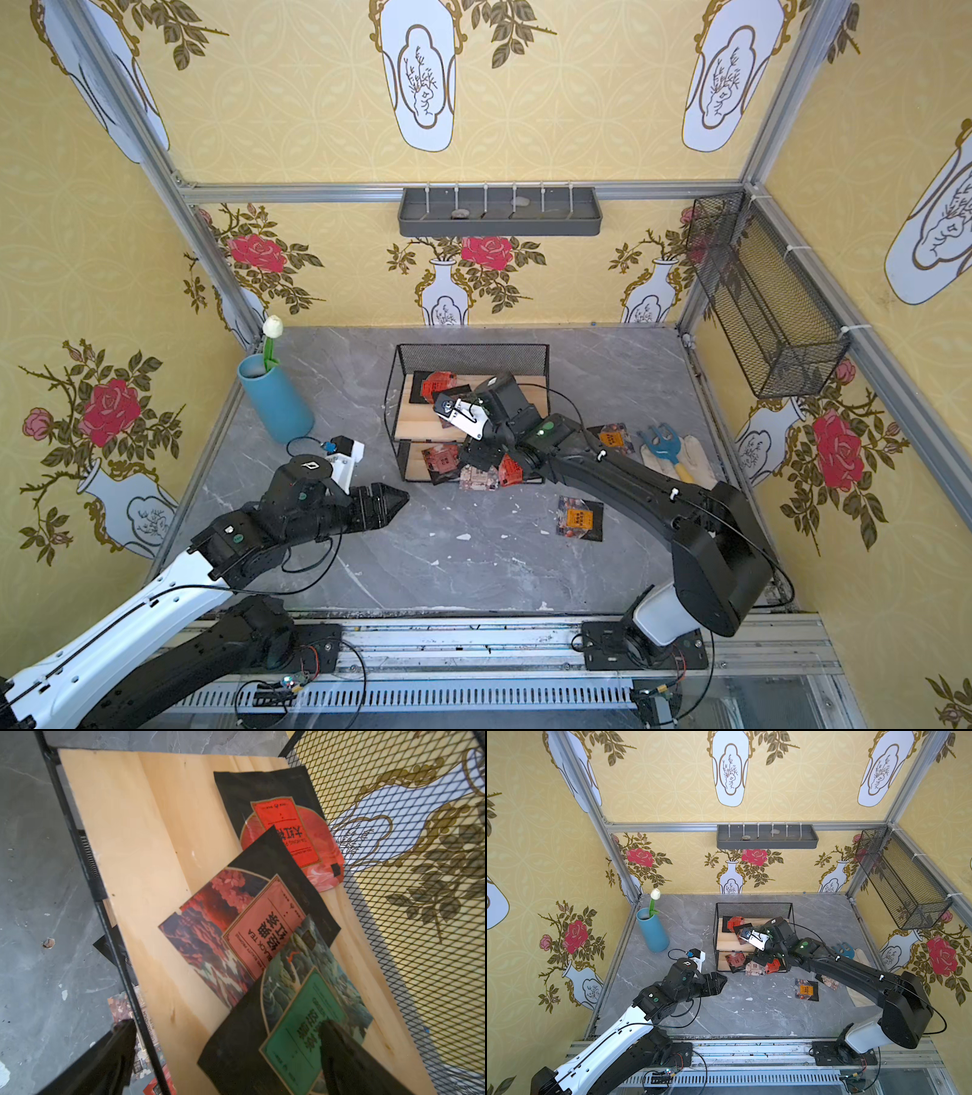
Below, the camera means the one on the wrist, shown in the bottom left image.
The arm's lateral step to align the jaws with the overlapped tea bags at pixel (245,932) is 1.0 centimeters right.
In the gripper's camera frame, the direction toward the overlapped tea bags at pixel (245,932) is up.
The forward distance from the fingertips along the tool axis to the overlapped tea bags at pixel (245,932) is 2.7 centimeters.
